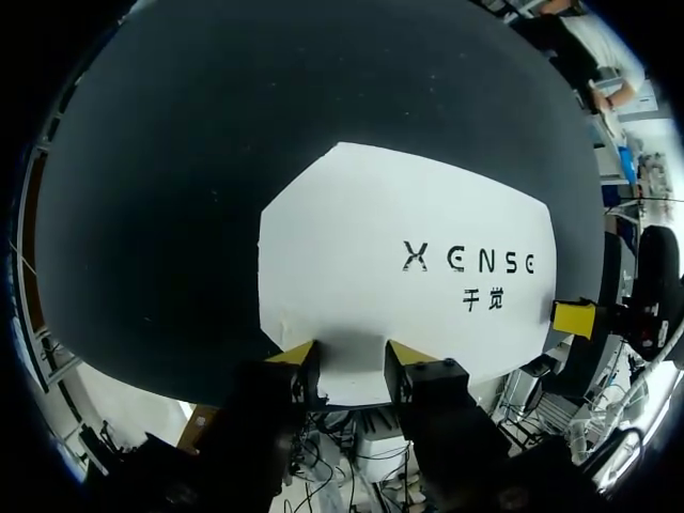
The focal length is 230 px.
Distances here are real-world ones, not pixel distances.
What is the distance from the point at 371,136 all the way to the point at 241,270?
0.137m

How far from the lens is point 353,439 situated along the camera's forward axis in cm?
85.3

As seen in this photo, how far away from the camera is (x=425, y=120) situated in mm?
159

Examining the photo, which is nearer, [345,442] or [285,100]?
[285,100]

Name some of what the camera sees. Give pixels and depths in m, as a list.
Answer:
- box [406,268]: 0.127 m

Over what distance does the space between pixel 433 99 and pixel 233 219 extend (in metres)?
0.201

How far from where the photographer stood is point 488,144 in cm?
17.6

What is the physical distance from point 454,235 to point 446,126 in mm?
112

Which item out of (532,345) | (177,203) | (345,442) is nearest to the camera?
(177,203)

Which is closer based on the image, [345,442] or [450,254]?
[450,254]

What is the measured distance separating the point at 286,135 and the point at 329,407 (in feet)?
0.707

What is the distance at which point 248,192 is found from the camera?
0.138 m

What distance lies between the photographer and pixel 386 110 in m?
0.152

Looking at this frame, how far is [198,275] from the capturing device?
135 millimetres

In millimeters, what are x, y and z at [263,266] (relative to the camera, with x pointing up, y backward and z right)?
(-2, -144, -60)

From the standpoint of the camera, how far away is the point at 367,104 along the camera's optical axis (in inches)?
5.83

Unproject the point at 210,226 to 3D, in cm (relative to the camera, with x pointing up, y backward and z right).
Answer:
(2.7, -13.4, -10.0)

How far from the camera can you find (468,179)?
0.562 feet
